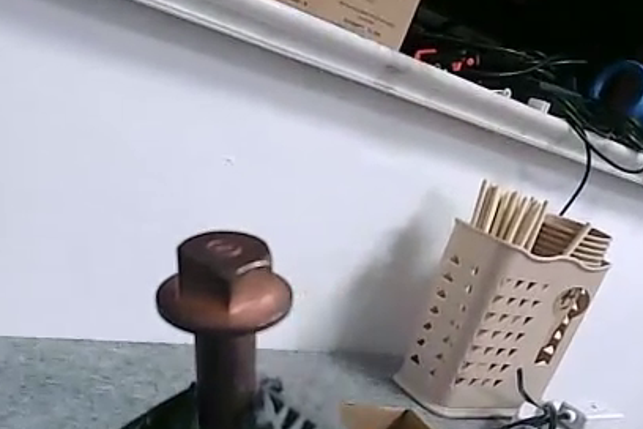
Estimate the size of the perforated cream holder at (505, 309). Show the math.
Physical span ≈ 15.4 cm
Edge pixels: (464, 417), (529, 252)
Span in pixels = √((529 − 464)² + (417 − 252)²) = 177 px
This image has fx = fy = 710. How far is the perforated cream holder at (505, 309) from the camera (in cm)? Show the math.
Depth = focal length × physical span ÷ span in pixels = 710 × 15.4 ÷ 177 = 61.8 cm
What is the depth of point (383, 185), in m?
0.613
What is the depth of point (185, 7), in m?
0.436
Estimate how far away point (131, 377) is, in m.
0.497
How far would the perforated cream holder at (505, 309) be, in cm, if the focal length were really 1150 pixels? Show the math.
Depth = focal length × physical span ÷ span in pixels = 1150 × 15.4 ÷ 177 = 100.1 cm
